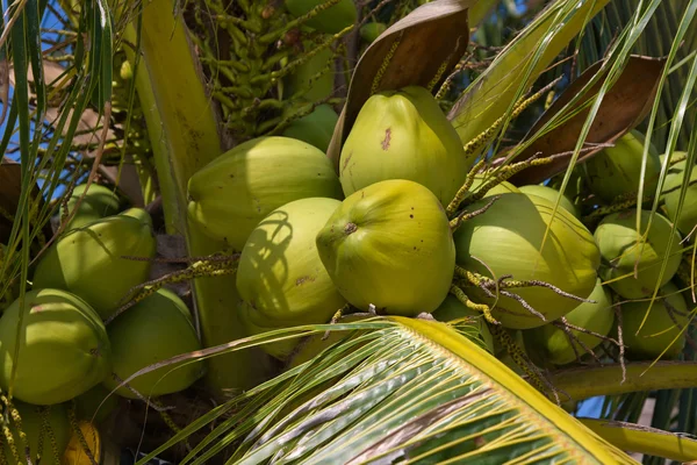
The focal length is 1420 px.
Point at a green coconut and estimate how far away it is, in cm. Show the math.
Position in the image: (287, 272)
Endpoints: (272, 355), (301, 199)
Size in pixels = √((301 - 272)² + (355 - 199)²) = 159 px
Real size ≈ 23.0 cm
Distance from the camera = focal length × real size / size in pixels = 1420 × 23.0 / 159 = 205.4 cm
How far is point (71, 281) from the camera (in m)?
2.207
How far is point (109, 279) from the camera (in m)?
2.214
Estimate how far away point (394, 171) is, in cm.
207.3
